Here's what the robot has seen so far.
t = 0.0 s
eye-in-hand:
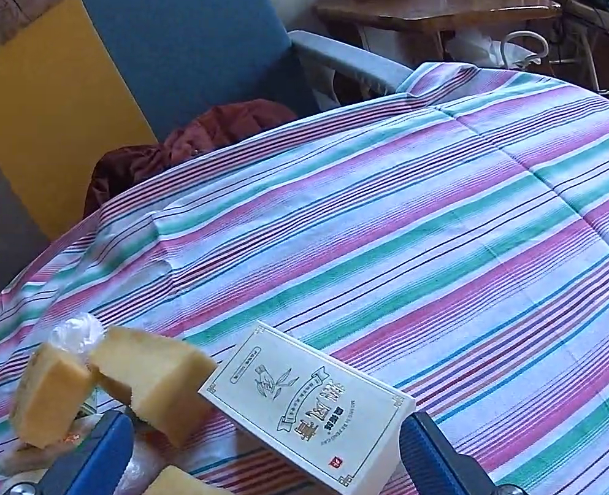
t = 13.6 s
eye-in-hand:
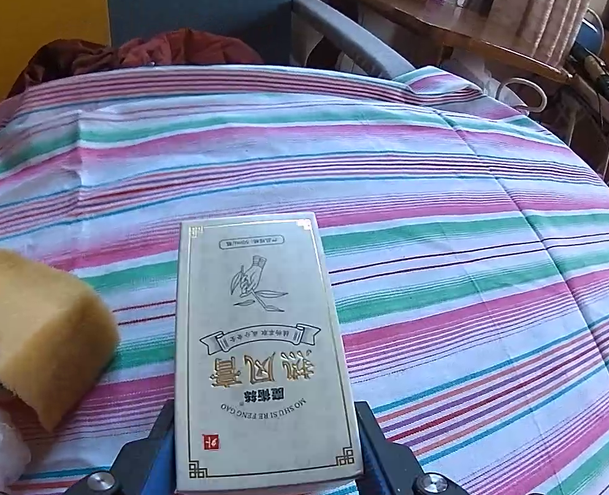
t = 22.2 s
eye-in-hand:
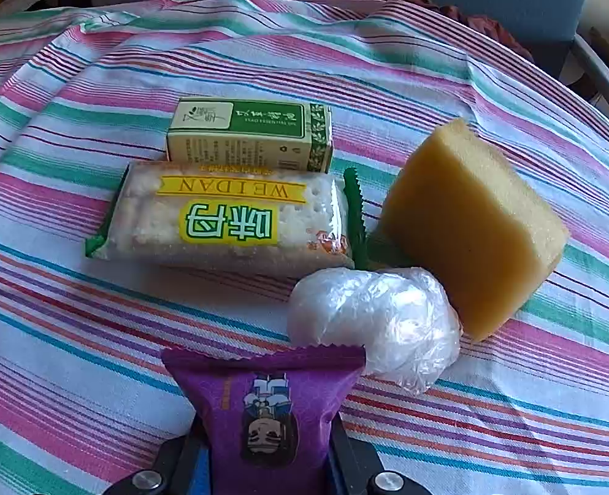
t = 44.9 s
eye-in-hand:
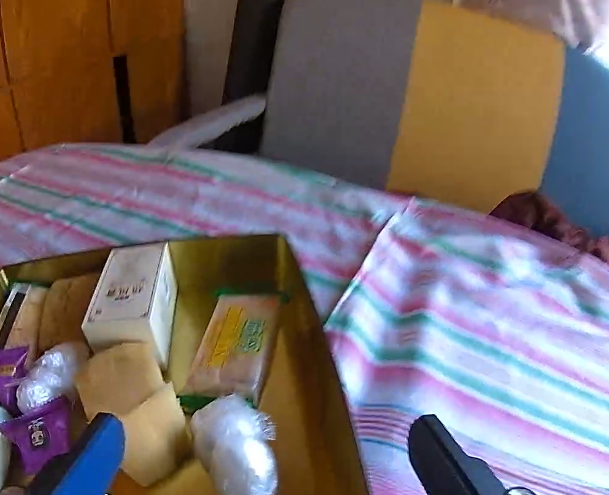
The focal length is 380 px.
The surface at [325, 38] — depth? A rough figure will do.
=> 0.91 m.
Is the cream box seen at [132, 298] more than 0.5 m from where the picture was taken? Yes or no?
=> No.
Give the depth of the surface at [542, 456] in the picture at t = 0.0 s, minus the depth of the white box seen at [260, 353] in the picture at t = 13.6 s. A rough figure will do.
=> 0.04 m.
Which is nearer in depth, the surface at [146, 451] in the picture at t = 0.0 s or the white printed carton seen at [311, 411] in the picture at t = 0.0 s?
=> The white printed carton seen at [311, 411] in the picture at t = 0.0 s.
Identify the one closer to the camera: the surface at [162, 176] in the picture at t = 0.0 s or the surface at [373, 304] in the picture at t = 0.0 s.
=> The surface at [373, 304] in the picture at t = 0.0 s.
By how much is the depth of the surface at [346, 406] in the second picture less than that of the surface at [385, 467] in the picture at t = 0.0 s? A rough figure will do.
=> 0.04 m.
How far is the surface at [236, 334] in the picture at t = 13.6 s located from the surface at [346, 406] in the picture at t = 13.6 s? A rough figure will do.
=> 0.04 m.
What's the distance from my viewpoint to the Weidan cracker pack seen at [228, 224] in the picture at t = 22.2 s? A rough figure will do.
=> 0.14 m.
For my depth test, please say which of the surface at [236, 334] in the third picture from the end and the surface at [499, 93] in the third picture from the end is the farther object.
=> The surface at [499, 93] in the third picture from the end.
